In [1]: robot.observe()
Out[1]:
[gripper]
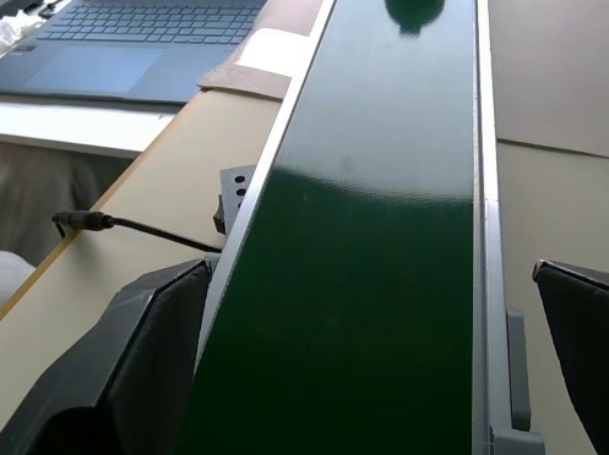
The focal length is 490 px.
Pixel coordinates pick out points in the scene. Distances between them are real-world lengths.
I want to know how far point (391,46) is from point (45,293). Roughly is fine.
approx. 8 inches

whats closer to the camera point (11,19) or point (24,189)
point (24,189)

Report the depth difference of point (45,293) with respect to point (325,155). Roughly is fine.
approx. 2 inches

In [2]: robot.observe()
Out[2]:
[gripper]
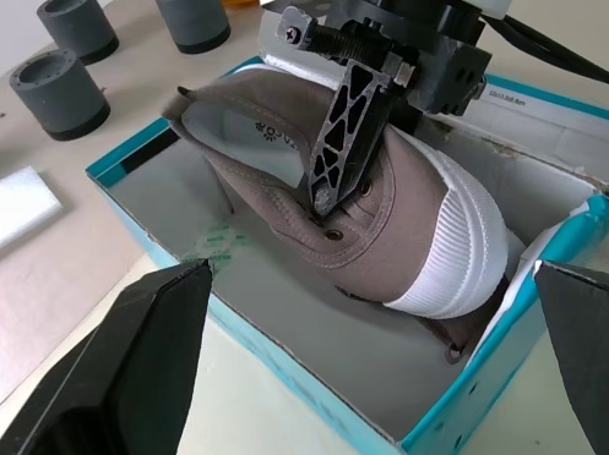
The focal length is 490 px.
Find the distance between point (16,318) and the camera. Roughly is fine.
approx. 13 inches

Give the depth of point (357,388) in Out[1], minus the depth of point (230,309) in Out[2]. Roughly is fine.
-3 inches

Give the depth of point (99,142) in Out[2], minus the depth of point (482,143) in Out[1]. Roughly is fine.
10 inches

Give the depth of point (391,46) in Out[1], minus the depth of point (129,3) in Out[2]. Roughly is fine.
-15 inches

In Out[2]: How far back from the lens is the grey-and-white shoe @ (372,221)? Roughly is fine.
approx. 8 inches

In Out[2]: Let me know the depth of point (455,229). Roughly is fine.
approx. 8 inches

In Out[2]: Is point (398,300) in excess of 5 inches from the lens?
yes

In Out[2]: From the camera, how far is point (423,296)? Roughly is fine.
approx. 8 inches

